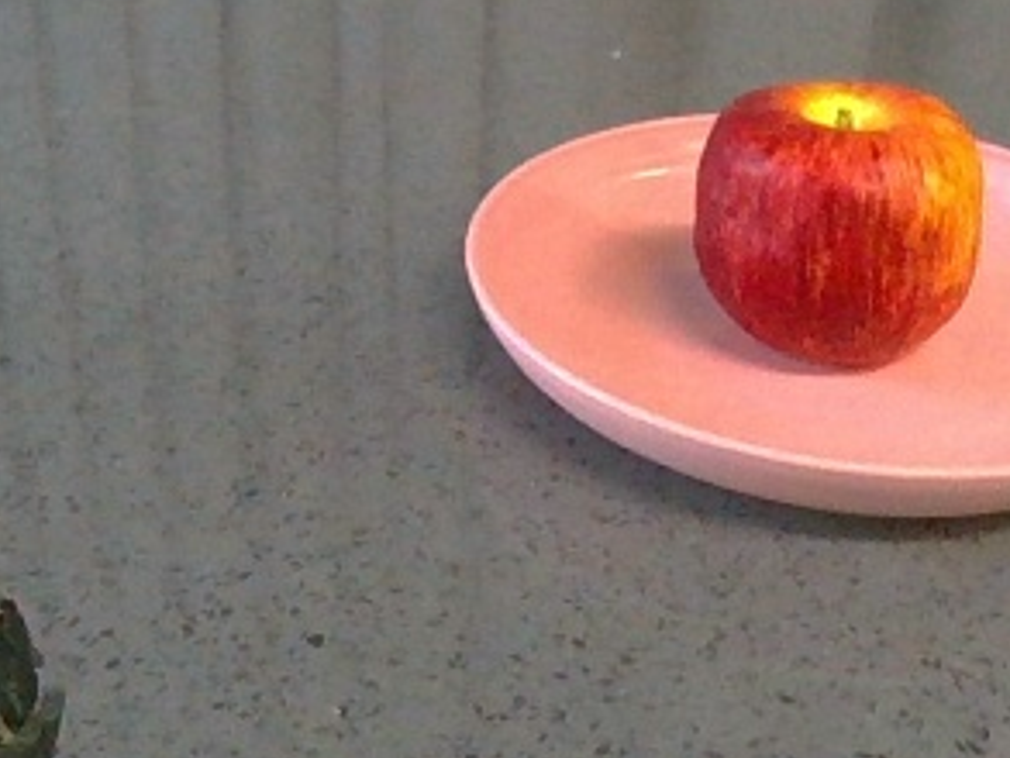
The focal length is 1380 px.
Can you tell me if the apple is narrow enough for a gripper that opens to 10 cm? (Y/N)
Y
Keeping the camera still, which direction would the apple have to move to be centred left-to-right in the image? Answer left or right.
Left
